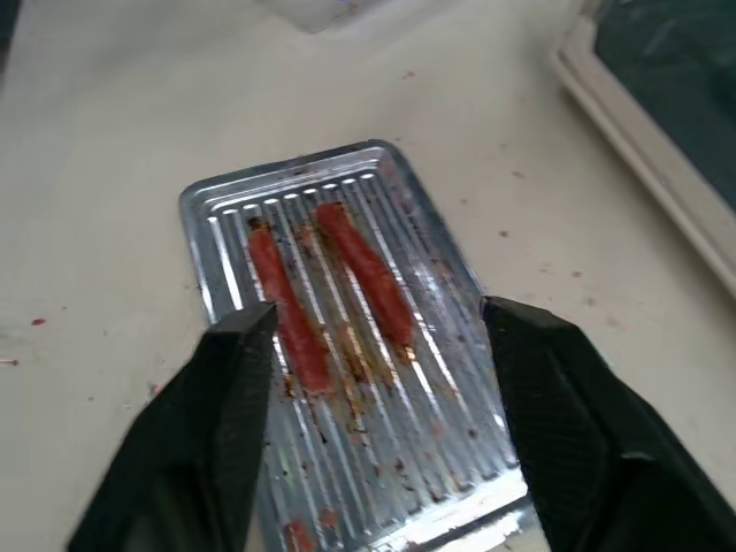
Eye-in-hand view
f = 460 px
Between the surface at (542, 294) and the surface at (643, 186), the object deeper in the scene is the surface at (643, 186).
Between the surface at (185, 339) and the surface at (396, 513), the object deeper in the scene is the surface at (185, 339).
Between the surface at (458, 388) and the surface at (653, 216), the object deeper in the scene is the surface at (653, 216).
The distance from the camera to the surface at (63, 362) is 21.6 centimetres.
